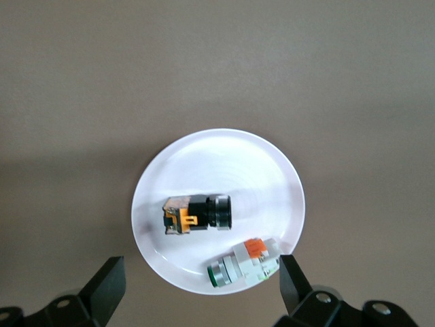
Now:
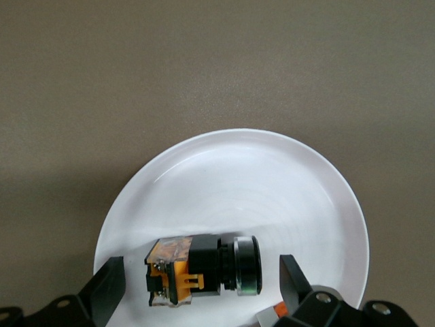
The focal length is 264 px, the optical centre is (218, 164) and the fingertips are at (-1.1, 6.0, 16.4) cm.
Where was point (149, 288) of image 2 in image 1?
[165, 224]
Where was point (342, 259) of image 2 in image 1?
[289, 212]
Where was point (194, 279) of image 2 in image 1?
[191, 219]
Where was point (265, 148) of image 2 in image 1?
[239, 140]
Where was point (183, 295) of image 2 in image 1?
[185, 228]
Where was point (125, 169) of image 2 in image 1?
[148, 152]
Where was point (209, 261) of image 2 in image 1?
[200, 208]
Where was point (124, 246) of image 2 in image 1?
[148, 201]
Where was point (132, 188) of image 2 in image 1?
[153, 166]
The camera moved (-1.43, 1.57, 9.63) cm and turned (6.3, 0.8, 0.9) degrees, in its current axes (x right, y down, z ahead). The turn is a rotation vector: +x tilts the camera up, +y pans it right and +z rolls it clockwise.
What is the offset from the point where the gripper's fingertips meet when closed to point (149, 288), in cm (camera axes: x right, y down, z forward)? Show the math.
Match in image 1: (165, 224)
Lens distortion: small
Corrected for the turn = (165, 224) rotated by (-6.3, -0.8, -0.9) degrees = (161, 257)
Parallax in y = 257 - 288 = -31 px
Pixels from centre = 257 - 164 = 93 px
Depth = (focal length * move down - pixels from centre * move ahead) / parallax = (264 * 1.57 - 93 * 9.63) / (-31) = (414.48 - 895.59) / (-31) = -481.11 / (-31) = 15.5 cm
Right of the camera = (x - centre x) * depth / focal length = (149 - 218) * 15.5 / 264 = -4.1 cm
Down from the camera = (y - centre y) * depth / focal length = (288 - 164) * 15.5 / 264 = 7.3 cm
Offset = (right, down, depth) - fingertips = (-4.1, 7.3, 15.5) - (-1.1, 6.0, 16.4) = (-3.0, 1.3, -0.9) cm
Would the fingertips close on that exact spot? maybe
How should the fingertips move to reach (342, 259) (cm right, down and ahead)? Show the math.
Match in image 1: (289, 212)
Lens distortion: small
Corrected for the turn = (289, 212) rotated by (-6.3, -0.8, -0.9) degrees = (288, 241)
Parallax in x = 288 - 342 = -54 px
Pixels from centre = 288 - 218 = 70 px
Depth = (focal length * move right - pixels from centre * move ahead) / parallax = (264 * (-1.43) - 70 * 9.63) / (-54) = (-377.52 - 674.1) / (-54) = -1051.62 / (-54) = 19.5 cm
Right of the camera = (x - centre x) * depth / focal length = (342 - 218) * 19.5 / 264 = 9.2 cm
Down from the camera = (y - centre y) * depth / focal length = (259 - 164) * 19.5 / 264 = 7.0 cm
Offset = (right, down, depth) - fingertips = (9.2, 7.0, 19.5) - (-1.1, 6.0, 16.4) = (10.3, 1.0, 3.1) cm
Would the fingertips close on that exact spot? no
